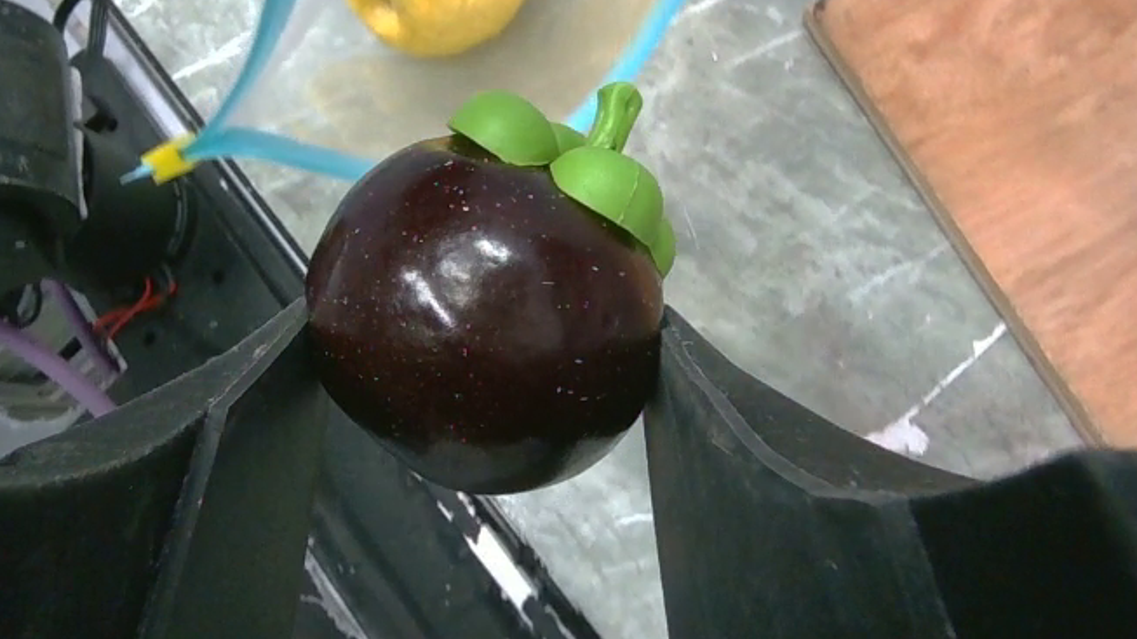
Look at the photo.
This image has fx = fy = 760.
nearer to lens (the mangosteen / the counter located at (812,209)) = the mangosteen
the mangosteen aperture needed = 5.8 cm
